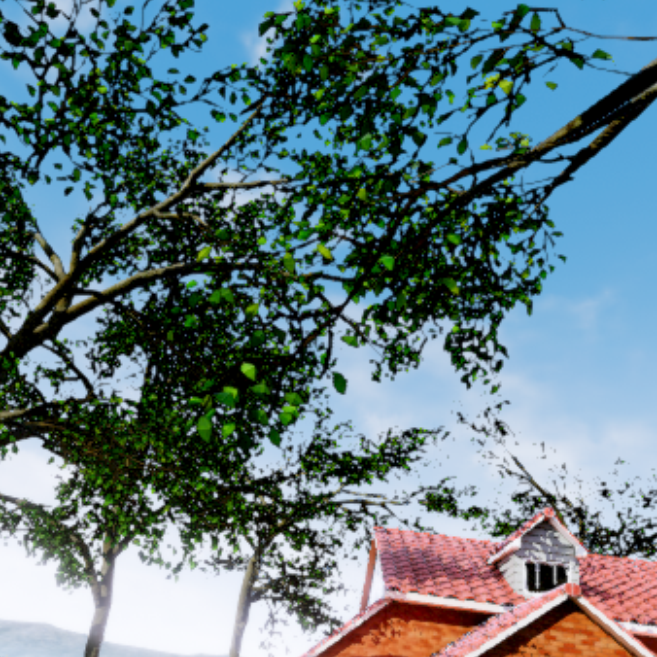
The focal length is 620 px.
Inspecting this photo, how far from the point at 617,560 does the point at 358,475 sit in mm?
11785

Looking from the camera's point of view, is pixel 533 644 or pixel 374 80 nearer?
pixel 374 80

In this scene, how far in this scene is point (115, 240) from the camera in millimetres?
13400

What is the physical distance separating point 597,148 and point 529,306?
235cm

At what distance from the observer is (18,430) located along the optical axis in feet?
42.5

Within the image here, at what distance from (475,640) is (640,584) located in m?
11.9

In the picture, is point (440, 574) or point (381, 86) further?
point (440, 574)

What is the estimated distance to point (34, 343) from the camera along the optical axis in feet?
44.6

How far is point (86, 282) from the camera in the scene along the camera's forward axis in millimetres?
17613

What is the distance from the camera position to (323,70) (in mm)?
5272

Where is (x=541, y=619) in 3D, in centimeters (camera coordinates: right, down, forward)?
(437, 608, 1269)

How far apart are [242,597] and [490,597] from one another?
16040 millimetres

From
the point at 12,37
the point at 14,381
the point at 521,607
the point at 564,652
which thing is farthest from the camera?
the point at 14,381

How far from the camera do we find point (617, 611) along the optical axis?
18.4 m

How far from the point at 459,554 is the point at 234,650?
45.7ft

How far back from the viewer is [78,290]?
13.7 metres

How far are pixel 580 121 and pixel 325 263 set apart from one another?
8.80 feet

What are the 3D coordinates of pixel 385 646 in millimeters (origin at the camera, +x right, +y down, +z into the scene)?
(1635, 9401, 17561)

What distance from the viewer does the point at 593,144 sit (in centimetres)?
591

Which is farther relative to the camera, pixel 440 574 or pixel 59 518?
pixel 440 574

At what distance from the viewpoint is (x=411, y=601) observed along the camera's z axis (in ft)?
58.7

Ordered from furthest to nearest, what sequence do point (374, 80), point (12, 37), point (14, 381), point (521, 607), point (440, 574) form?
1. point (440, 574)
2. point (14, 381)
3. point (521, 607)
4. point (374, 80)
5. point (12, 37)

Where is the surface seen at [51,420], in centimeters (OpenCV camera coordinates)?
(-538, 181, 1150)
